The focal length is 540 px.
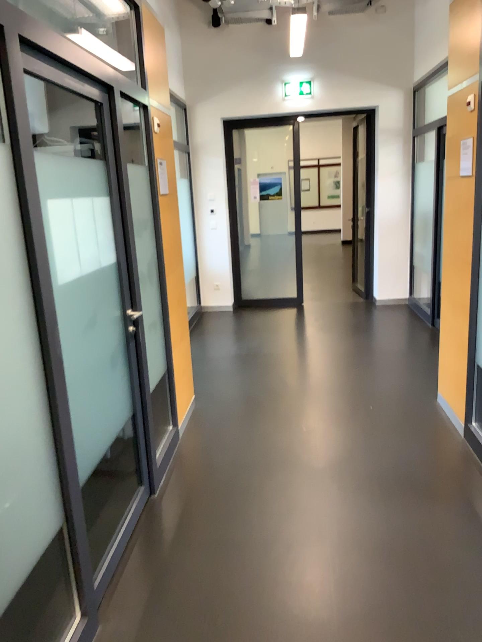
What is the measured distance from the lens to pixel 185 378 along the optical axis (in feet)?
12.0

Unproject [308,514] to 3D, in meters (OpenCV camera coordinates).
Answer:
(0.34, 0.98, 2.64)

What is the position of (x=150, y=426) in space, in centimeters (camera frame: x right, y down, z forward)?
(-51, 64, 305)

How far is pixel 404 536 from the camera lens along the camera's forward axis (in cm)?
243

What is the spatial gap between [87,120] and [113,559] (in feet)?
8.21

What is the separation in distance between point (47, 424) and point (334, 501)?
1607mm

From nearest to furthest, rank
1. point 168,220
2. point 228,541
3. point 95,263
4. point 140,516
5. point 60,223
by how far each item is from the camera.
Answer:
1. point 60,223
2. point 95,263
3. point 228,541
4. point 140,516
5. point 168,220

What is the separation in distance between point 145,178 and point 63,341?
1368 mm

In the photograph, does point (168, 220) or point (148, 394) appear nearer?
point (148, 394)

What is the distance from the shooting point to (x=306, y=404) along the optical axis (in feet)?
13.1

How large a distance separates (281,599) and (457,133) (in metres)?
2.76

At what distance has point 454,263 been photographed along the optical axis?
3451 millimetres

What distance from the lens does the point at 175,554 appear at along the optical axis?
2.40m

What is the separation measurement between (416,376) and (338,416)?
107 centimetres

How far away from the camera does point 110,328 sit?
2.45 metres

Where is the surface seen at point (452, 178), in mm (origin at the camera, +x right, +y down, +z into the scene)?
(1332, -855, 3381)

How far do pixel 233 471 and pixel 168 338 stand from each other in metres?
0.93

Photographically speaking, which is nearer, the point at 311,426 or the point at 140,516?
the point at 140,516

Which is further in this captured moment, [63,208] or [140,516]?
[140,516]

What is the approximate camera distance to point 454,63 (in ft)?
10.5

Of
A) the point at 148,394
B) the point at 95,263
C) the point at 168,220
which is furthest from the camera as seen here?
the point at 168,220

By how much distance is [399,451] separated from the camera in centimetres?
320

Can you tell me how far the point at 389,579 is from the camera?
2172mm
